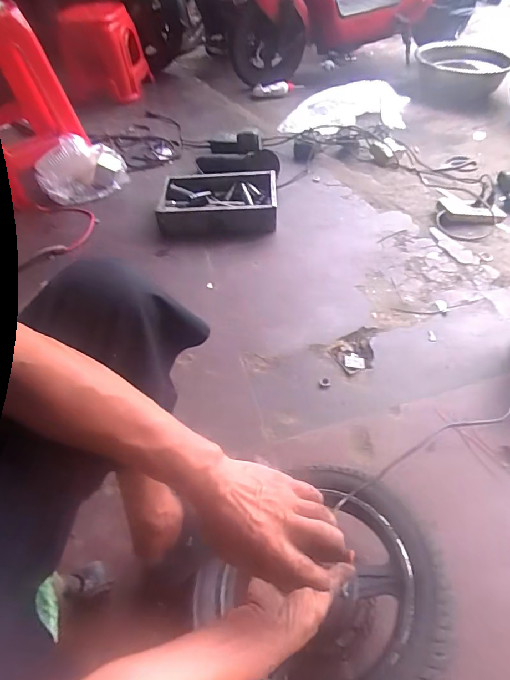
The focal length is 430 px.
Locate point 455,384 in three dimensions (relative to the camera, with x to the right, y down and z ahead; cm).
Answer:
(40.7, 9.0, 87.0)

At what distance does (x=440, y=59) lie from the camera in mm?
2167

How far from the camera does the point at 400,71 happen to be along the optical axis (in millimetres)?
2273

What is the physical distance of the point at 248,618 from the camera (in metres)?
0.42

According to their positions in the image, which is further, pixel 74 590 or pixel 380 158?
pixel 380 158

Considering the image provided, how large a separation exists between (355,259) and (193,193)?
0.56 meters

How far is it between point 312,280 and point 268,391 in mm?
364

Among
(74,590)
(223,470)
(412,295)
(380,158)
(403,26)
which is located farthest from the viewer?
(403,26)

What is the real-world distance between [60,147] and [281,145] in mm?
748

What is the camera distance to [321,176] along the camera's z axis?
4.787 ft

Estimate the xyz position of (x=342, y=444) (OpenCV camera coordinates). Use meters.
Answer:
(0.163, 0.196, 0.802)

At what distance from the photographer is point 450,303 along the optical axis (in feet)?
3.34

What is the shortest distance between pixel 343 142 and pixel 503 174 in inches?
21.23

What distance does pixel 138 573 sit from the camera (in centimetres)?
64.4

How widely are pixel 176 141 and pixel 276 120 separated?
594 mm

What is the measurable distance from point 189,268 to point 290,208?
1.395ft

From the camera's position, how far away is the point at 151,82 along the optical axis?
213.8 cm

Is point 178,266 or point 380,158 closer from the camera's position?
point 178,266

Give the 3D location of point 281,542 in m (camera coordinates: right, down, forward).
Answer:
(0.024, 0.181, 0.383)

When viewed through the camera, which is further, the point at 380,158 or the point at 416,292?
the point at 380,158

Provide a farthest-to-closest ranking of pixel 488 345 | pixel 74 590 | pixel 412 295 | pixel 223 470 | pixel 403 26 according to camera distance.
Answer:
pixel 403 26 → pixel 412 295 → pixel 488 345 → pixel 74 590 → pixel 223 470

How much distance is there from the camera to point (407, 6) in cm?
221.2

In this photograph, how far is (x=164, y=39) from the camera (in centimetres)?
230.7
